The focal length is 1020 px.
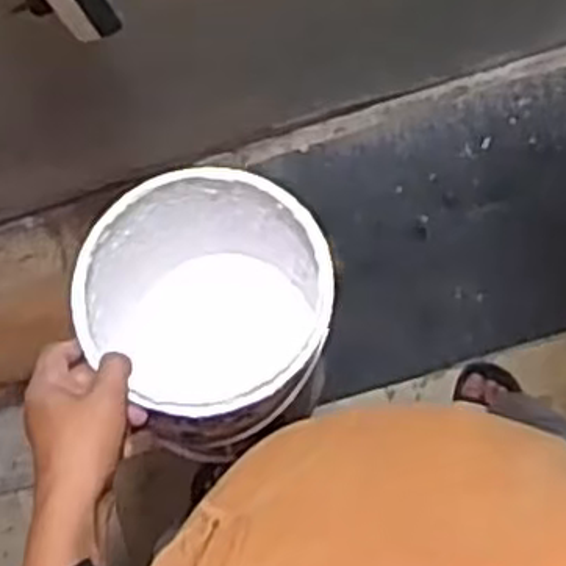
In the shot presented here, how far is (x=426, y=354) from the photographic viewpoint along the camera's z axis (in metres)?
1.57

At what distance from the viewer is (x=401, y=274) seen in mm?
1574

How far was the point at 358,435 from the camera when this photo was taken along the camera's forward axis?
541mm

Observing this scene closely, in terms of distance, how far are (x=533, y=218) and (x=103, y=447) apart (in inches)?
41.73

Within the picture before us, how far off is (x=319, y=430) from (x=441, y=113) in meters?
1.10

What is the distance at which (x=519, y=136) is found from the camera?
5.152 feet

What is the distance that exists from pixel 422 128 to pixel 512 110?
0.437 ft

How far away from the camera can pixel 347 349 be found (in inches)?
62.78

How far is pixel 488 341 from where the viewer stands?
156.0 centimetres

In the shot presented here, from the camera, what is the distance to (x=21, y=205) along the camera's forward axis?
61.94 inches

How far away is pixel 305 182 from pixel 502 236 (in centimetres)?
30.8

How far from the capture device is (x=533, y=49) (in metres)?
1.55

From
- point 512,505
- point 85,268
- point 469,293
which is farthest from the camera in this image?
point 469,293

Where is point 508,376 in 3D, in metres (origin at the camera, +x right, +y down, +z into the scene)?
(0.337, 0.140, 1.554)

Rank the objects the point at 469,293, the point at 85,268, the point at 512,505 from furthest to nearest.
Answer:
the point at 469,293 → the point at 85,268 → the point at 512,505

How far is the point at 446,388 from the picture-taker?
1.55m

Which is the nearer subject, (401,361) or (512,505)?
(512,505)

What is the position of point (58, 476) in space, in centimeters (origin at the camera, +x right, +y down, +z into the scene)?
(-14.1, 12.2, 63.0)

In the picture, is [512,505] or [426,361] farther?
[426,361]

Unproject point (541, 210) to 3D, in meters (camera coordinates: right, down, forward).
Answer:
(0.388, -0.109, 1.572)

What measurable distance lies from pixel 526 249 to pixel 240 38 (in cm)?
56.1

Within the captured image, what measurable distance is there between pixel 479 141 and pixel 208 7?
0.52m
